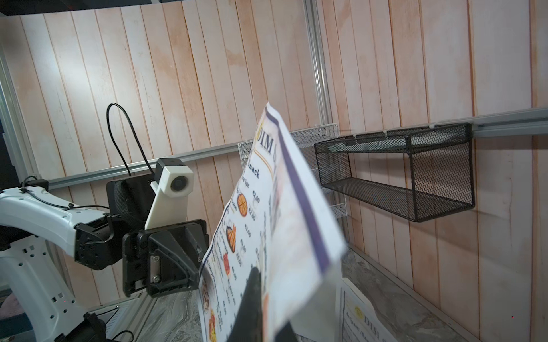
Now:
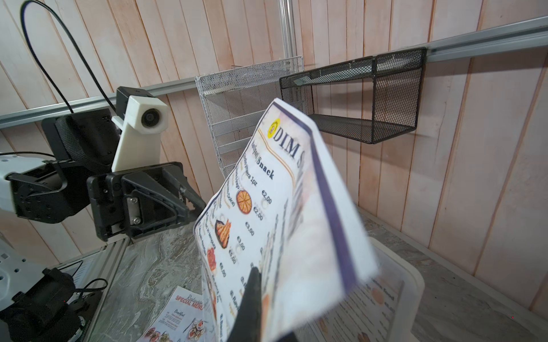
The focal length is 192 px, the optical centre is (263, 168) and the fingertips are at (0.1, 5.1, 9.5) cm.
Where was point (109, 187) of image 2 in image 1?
[138, 245]
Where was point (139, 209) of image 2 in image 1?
[160, 267]
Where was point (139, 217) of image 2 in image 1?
[159, 275]
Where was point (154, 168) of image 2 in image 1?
[178, 227]
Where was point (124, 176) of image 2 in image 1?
[151, 235]
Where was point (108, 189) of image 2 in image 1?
[137, 247]
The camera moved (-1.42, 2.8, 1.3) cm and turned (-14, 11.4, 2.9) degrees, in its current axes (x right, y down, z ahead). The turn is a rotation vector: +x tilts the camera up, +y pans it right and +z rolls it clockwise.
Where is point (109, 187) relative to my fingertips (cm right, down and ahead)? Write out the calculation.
Match in image 1: (138, 245)
Lens distortion: small, but non-square pixels can throw off triangulation
Depth ≈ 19.0 cm
Right of the camera = (x - centre x) * depth / focal length = (109 - 263) * 19.0 / 192 = -15.2 cm
Down from the camera = (y - centre y) * depth / focal length = (187 - 168) * 19.0 / 192 = 1.9 cm
From the fingertips = (right, down, depth) - fingertips = (-15.2, 1.9, 19.0) - (0.1, 5.1, 9.5) = (-15.3, -3.2, 9.5) cm
Is that point where the fingertips would close? no
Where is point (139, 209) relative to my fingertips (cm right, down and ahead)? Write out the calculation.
Match in image 1: (160, 267)
Lens distortion: small, but non-square pixels can throw off triangulation
Depth ≈ 19.8 cm
Right of the camera ≈ -12.7 cm
Down from the camera ≈ 3.9 cm
From the fingertips = (right, down, depth) - fingertips = (-12.7, 3.9, 19.8) - (0.1, 5.1, 9.5) = (-12.8, -1.2, 10.3) cm
Is that point where the fingertips would close? no
